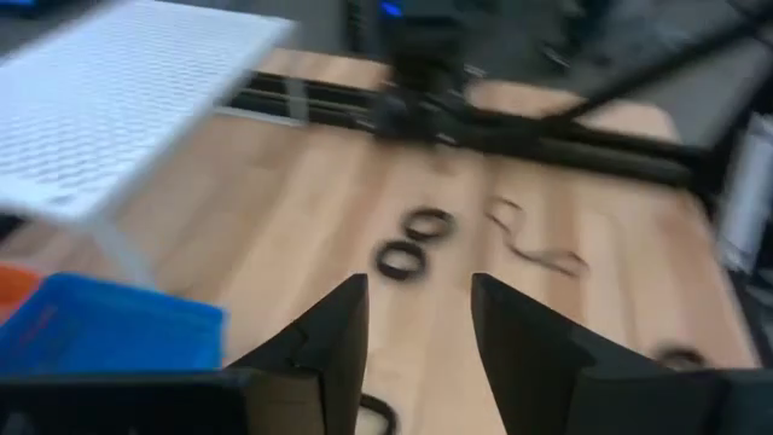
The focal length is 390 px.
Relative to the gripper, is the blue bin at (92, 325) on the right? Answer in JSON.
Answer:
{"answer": false}
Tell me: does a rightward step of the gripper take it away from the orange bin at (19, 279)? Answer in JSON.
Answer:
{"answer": true}
